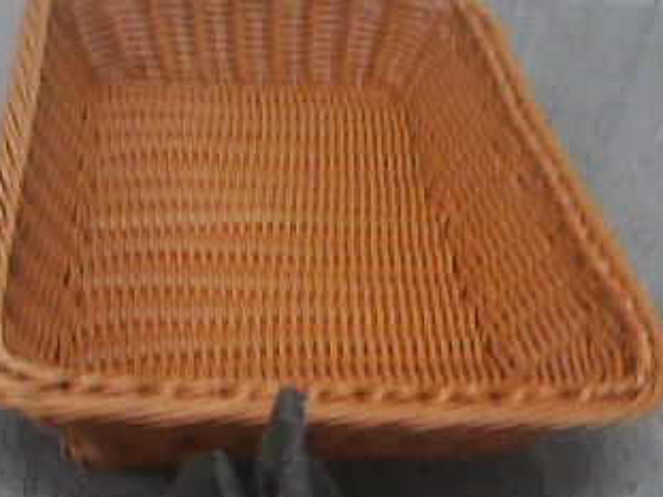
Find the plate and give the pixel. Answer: Not found
